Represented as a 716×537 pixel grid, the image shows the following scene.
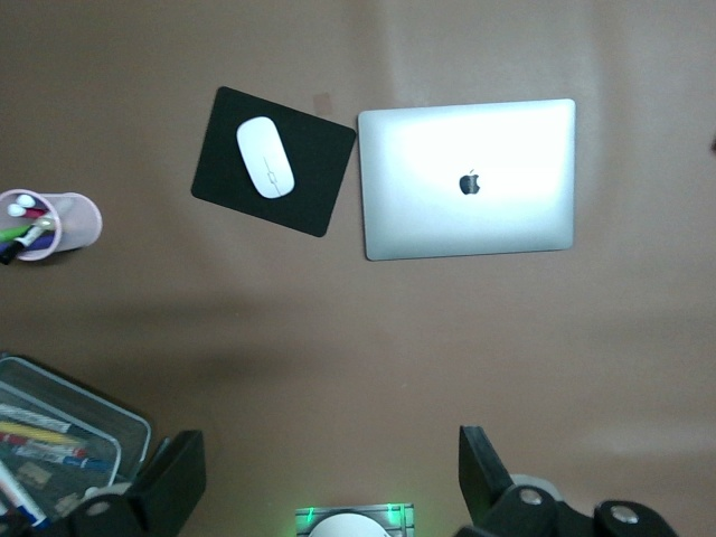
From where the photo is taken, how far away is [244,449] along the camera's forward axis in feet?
2.289

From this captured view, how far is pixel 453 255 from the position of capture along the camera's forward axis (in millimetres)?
637

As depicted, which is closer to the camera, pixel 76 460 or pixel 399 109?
pixel 399 109

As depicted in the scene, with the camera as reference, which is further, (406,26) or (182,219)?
(182,219)

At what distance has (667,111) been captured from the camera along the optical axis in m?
0.603

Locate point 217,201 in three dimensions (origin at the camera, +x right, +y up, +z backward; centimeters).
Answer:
(-21.0, 10.4, -63.3)

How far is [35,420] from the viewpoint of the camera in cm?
64.0

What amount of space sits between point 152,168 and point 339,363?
1.310ft

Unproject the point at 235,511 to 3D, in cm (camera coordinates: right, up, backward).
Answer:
(-21.0, -39.8, -71.7)

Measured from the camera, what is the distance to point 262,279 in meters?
0.651

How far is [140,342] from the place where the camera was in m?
0.670

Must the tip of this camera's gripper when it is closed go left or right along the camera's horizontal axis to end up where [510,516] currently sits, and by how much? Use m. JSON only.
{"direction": "right", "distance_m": 0.044}

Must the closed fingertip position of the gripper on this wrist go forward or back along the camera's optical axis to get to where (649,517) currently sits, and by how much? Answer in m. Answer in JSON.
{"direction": "back", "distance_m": 0.071}

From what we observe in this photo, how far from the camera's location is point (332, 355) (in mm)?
669

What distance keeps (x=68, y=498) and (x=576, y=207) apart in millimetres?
880

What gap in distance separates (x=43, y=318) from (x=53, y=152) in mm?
253

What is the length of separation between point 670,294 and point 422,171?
0.419m

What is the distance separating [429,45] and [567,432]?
0.621m

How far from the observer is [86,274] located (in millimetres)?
654

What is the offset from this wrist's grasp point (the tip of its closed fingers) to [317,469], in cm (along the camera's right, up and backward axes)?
(-6.2, -25.7, -53.8)

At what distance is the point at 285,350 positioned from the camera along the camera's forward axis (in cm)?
66.9

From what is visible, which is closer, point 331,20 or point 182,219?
point 331,20

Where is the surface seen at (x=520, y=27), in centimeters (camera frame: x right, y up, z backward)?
(21.8, 33.6, -58.8)

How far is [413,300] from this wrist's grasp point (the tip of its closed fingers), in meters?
0.497

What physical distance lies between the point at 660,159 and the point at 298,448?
27.40 inches
